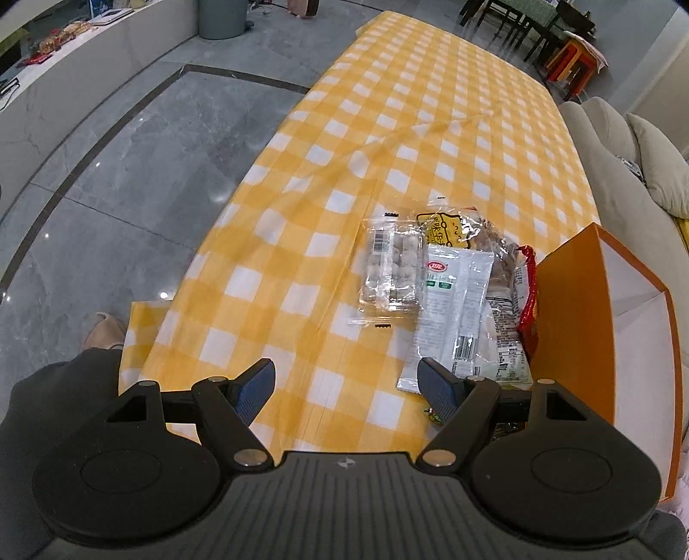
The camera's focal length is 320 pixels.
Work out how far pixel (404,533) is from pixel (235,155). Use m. 0.947
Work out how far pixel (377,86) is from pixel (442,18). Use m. 2.856
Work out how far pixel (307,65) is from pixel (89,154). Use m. 0.921
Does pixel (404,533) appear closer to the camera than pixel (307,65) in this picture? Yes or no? yes
